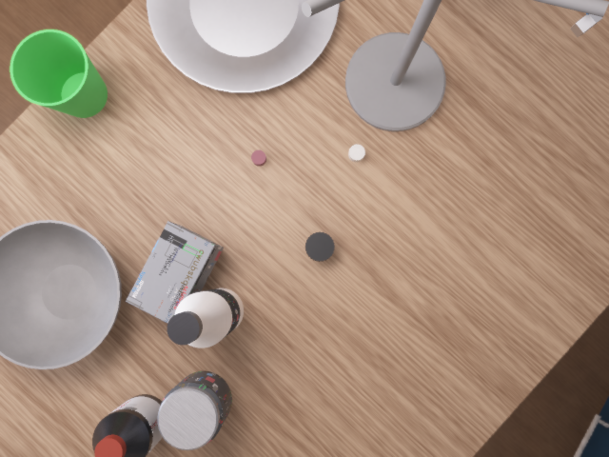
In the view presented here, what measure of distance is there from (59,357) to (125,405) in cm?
10.3

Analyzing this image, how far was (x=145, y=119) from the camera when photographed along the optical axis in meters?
0.783

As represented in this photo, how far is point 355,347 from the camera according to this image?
75.9cm

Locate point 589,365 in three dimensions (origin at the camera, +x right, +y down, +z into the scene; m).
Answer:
(0.683, 0.327, 1.387)

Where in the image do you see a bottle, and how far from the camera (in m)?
(206,318), 0.574 m

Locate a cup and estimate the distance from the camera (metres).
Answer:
(57, 74), 0.762 metres

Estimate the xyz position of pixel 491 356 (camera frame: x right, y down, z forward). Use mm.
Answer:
(244, 167, 757)

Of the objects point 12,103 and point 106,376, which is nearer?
point 106,376

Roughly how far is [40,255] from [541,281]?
65.9 cm

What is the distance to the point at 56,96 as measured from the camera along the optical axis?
0.769 m

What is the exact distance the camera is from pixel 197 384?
2.210 feet

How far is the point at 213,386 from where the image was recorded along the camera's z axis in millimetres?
693

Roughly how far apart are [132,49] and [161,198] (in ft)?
0.688

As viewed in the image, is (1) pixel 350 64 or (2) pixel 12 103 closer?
(1) pixel 350 64

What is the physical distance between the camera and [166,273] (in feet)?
2.275

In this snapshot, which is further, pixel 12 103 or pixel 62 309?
pixel 12 103

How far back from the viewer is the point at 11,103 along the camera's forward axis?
144.4 cm

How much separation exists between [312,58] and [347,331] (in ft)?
1.193

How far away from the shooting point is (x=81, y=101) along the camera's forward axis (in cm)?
70.7
